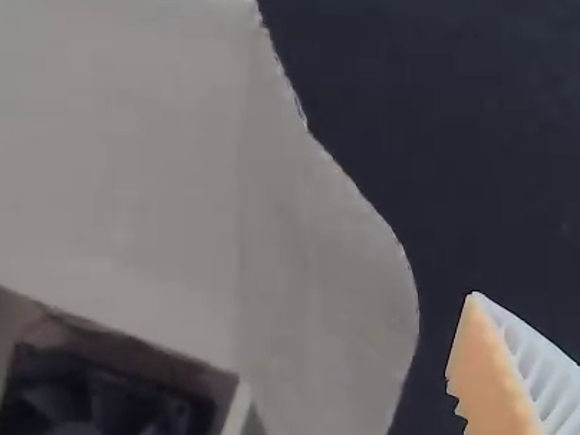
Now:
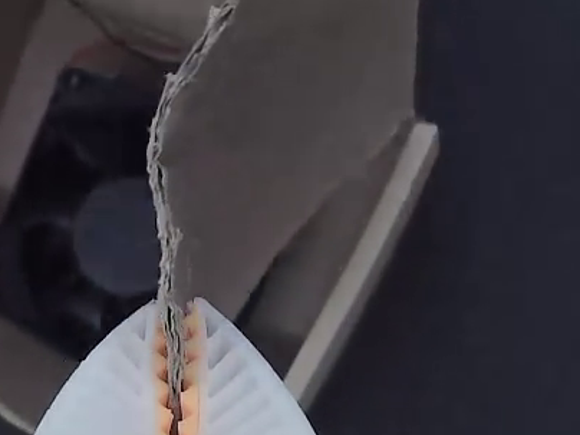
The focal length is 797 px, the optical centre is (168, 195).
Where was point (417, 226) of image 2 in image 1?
out of view
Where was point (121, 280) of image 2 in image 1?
out of view
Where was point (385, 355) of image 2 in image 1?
out of view
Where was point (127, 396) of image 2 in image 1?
out of view
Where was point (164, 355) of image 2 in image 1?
out of view
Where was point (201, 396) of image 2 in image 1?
out of view
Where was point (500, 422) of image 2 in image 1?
out of view
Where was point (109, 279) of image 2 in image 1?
out of view
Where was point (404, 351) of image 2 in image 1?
out of view
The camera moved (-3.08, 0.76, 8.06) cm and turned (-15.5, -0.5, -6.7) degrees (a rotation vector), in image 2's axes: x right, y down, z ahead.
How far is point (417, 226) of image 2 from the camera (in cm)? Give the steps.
In image 1: out of view, so can't triangulate
Depth by eye ~ 26.4 cm
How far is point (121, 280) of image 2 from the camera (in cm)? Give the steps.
In image 1: out of view, so can't triangulate
Depth by eye ~ 26.7 cm
